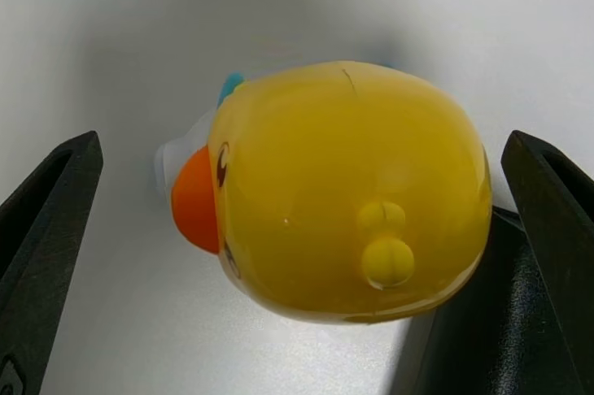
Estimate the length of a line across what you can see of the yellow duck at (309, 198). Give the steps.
Real size ≈ 6.0 cm
Edges: (174, 218), (489, 173)
Size in pixels = √((489 - 174)² + (218 - 173)²) = 318 px
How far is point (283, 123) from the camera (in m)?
0.089
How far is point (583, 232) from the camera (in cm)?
8.5
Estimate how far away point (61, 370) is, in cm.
20.6
